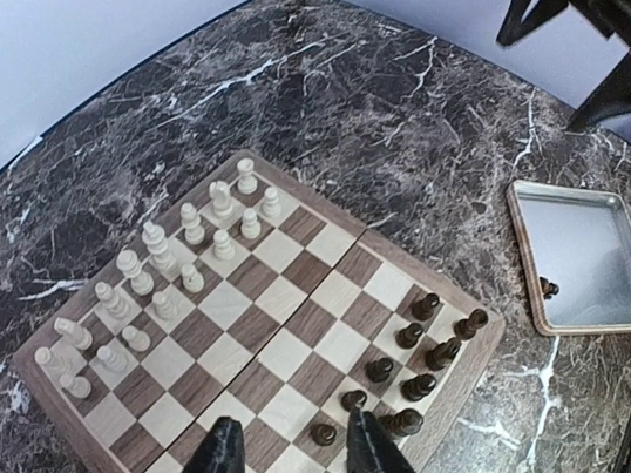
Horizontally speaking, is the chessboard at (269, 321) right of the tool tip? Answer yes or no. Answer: no
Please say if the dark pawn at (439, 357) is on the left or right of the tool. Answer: right
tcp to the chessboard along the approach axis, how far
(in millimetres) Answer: 170
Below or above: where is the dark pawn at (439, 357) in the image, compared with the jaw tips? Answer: above
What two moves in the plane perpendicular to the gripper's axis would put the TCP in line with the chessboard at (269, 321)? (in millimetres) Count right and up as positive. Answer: [-16, -98]
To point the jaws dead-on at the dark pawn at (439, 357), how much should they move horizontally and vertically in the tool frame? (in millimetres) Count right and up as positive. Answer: [100, -100]
